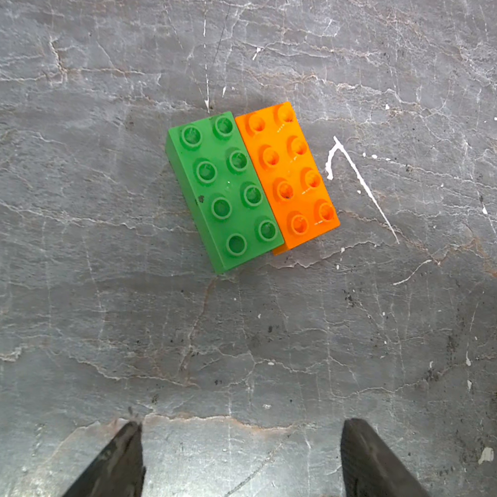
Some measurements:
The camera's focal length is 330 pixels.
### If I'm facing the camera, should I look to my left or right of the green brick located at <211, 162> to find the orange brick located at <290, 179>?
left

### Held up as a printed transparency and seen from its printed side, which side of the green brick located at <211, 162> would the orange brick located at <290, 179> be on, left or right?
right

